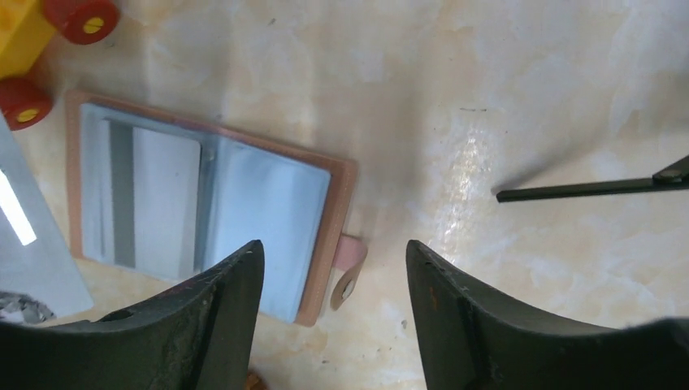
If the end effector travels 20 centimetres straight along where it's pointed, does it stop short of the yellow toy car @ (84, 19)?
No
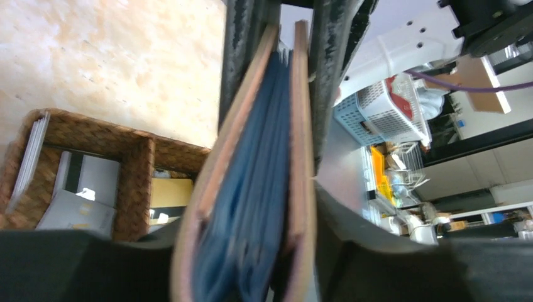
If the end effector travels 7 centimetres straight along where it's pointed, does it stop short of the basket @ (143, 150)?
Yes
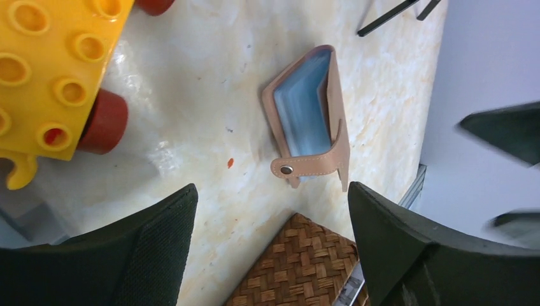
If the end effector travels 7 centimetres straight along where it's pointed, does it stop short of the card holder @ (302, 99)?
Yes
